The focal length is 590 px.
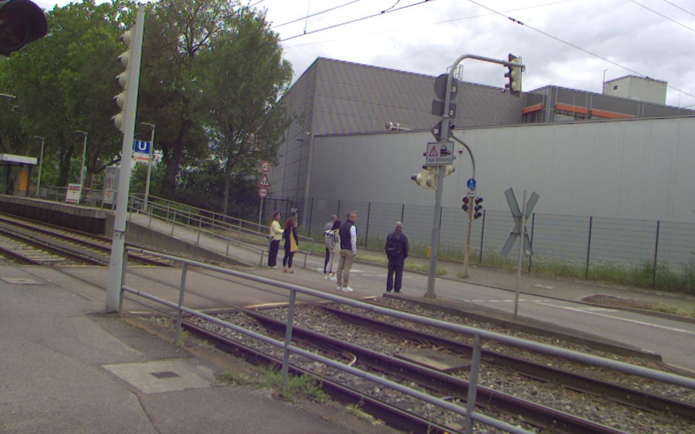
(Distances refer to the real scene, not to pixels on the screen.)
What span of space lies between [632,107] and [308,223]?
26.4 meters

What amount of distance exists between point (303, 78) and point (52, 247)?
3075 centimetres

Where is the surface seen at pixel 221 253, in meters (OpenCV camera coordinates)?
(-4.08, 1.13, 18.89)

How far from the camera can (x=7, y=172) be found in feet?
149

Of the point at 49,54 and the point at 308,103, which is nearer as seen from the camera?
the point at 308,103

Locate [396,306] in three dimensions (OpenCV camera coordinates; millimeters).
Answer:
(996, 1780, 12189)

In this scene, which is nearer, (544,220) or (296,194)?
(544,220)

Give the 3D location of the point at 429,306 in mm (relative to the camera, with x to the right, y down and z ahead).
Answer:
(1656, 1740, 11983)

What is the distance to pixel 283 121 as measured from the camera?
118 ft

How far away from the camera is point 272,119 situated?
34.0 meters

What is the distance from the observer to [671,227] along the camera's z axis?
24492 millimetres

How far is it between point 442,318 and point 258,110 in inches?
999

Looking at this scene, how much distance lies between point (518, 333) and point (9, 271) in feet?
31.9

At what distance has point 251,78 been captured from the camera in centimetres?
3470

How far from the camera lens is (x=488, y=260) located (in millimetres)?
27077

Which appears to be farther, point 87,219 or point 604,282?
point 87,219

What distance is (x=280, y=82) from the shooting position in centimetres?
3510

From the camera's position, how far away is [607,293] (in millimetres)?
21174

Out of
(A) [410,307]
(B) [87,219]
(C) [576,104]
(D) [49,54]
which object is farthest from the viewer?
(D) [49,54]

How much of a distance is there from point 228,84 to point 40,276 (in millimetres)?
24171

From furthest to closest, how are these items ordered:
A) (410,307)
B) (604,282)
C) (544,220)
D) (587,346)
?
1. (544,220)
2. (604,282)
3. (410,307)
4. (587,346)

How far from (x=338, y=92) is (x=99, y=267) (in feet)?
98.6

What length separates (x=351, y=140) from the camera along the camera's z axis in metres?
39.1
